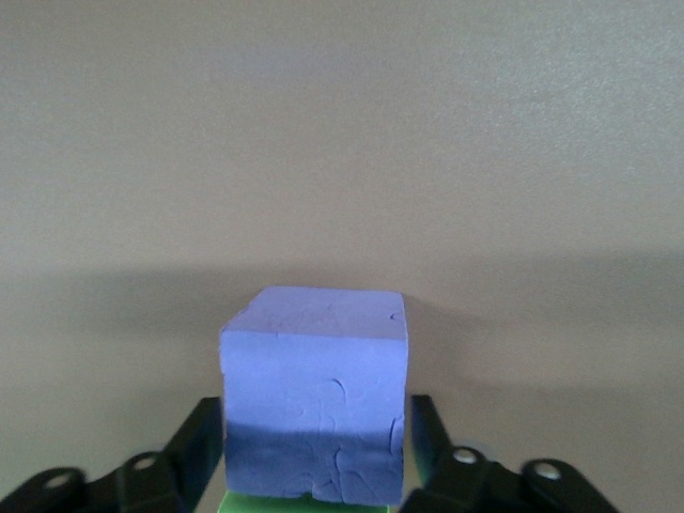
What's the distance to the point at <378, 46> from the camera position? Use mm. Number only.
158
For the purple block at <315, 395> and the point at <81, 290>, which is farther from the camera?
point at <81, 290>
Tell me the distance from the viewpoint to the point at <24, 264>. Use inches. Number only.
7.8
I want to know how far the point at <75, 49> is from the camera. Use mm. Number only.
175
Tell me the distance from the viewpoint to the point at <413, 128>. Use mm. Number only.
161
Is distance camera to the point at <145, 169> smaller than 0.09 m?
No
